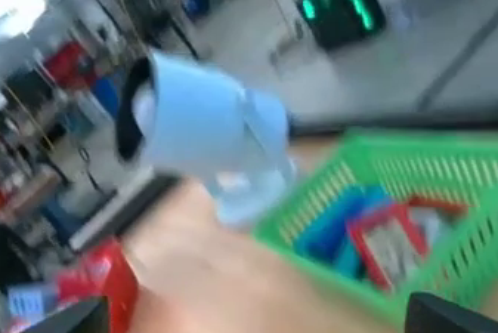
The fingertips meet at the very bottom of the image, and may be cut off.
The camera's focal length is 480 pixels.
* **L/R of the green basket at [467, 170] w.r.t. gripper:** right
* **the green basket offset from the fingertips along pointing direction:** 0.18 metres
